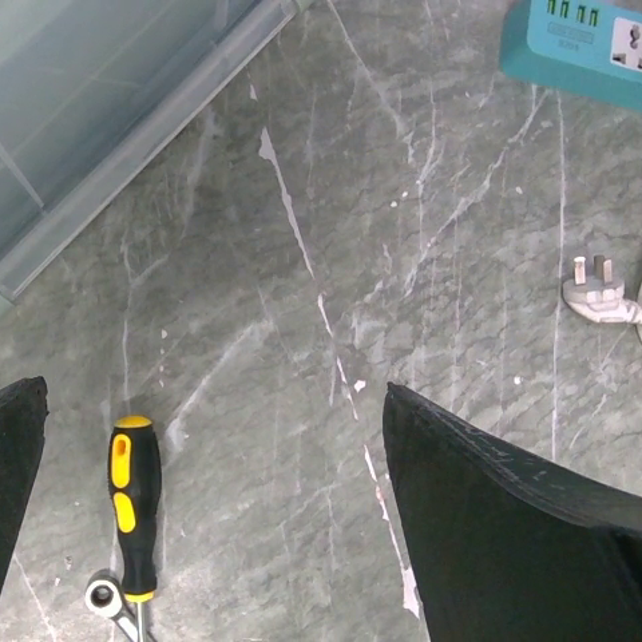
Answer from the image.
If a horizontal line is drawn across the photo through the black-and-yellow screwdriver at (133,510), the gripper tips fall above it.
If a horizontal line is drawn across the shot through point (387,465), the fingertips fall above it.
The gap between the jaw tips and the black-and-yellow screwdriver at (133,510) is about 7.7 in.
